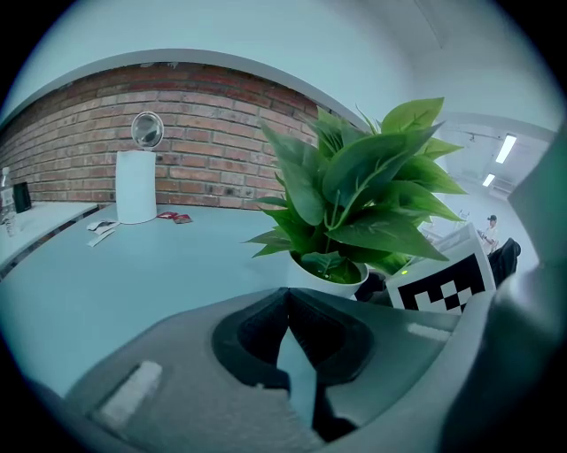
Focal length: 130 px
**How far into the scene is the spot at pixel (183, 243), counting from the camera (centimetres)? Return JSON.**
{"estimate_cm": 26.6}

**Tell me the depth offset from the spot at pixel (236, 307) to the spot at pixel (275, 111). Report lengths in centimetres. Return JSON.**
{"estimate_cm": 46.2}

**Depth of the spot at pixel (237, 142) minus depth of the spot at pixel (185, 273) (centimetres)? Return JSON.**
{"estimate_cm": 33.9}

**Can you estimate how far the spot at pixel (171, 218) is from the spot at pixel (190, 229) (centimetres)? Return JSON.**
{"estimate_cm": 11.8}

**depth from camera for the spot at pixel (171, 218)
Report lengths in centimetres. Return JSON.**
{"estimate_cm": 36.8}

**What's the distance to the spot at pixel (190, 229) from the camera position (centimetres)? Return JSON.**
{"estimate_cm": 33.7}

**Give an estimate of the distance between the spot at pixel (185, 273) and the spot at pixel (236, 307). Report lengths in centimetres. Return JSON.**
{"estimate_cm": 18.5}

